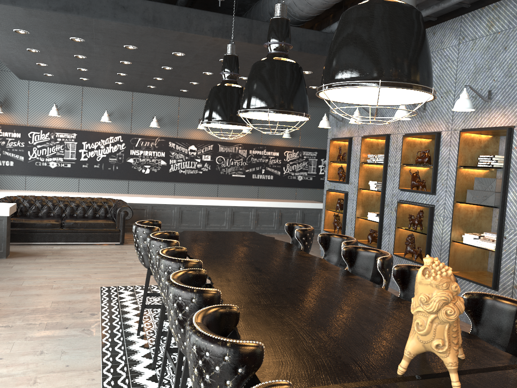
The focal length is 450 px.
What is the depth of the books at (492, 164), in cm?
533.1
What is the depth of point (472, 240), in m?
5.502
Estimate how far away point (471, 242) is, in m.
5.487
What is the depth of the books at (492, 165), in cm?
534.5
